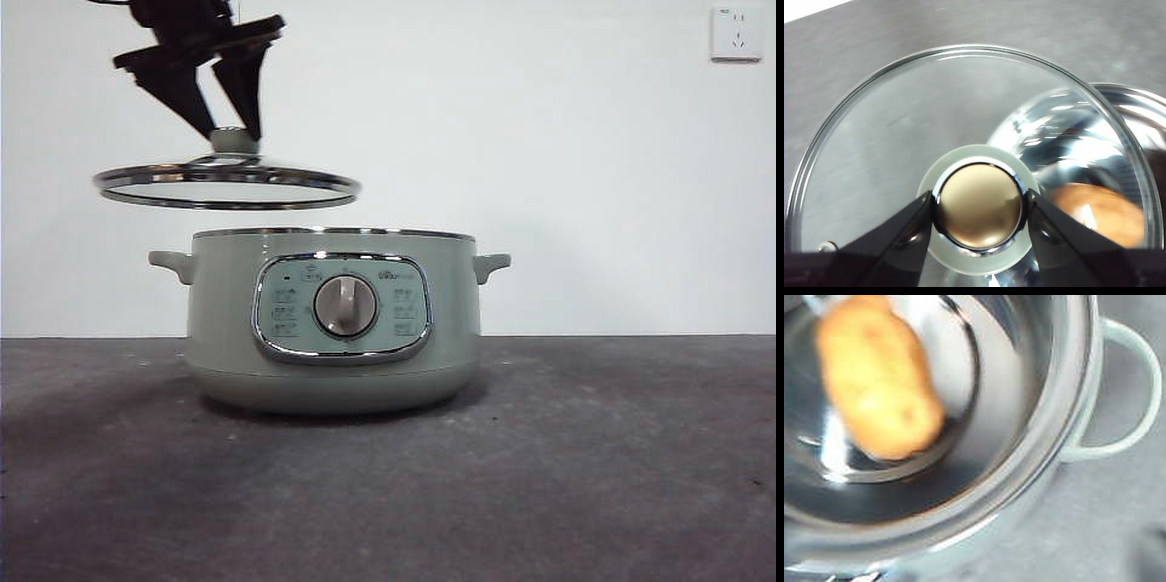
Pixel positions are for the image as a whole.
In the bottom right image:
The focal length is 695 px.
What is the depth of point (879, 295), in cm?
36.8
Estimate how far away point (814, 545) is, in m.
0.31
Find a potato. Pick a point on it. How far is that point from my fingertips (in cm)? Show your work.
Where the fingertips would meet: pixel (973, 531), depth ≈ 13.4 cm
Potato: pixel (877, 373), depth ≈ 34.8 cm
Ahead = object depth - fingertip depth = 34.8 - 13.4 = 21.4 cm
Right of the fingertips ≈ -4.8 cm
Down from the fingertips ≈ -3.8 cm
Total distance = √(ahead² + right² + down²) = √(21.4² + (-4.8)² + (-3.8)²) = 22.3 cm
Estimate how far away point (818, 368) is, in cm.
42.2
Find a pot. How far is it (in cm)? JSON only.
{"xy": [1086, 337], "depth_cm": 32.6}
